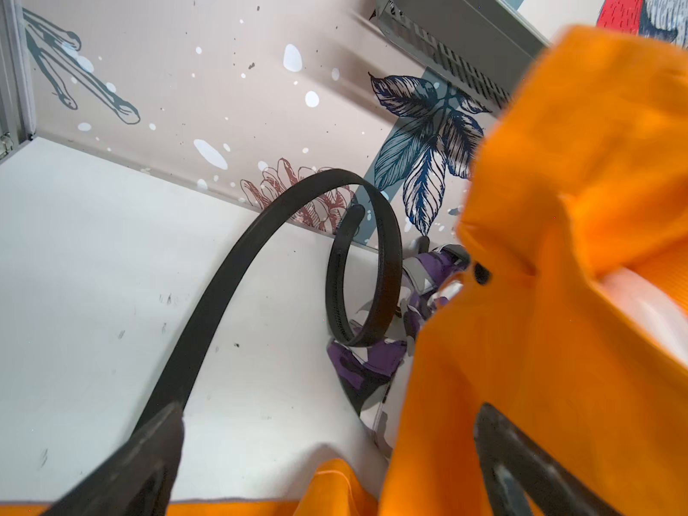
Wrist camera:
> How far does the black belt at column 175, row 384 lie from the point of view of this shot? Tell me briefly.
Close to 0.297 m.
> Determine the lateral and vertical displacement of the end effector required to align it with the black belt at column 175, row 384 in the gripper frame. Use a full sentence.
It's 0.155 m left and 0.159 m down in the gripper's frame.
